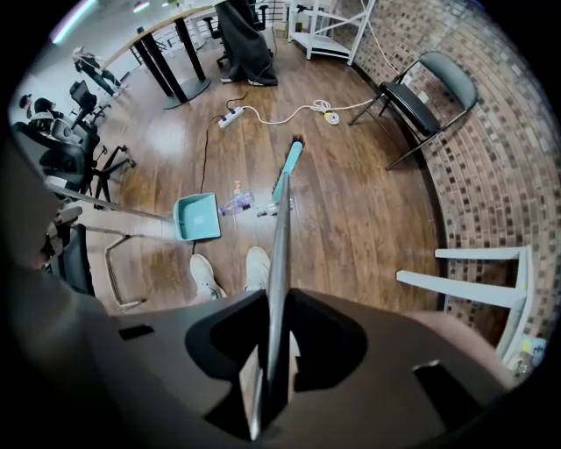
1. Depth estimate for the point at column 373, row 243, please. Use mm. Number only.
701
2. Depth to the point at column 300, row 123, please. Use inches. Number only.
31.1
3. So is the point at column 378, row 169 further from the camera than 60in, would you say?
No
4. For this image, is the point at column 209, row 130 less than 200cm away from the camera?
Yes
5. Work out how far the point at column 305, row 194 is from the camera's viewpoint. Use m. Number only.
0.722
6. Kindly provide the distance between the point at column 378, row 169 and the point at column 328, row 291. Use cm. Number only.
87.0
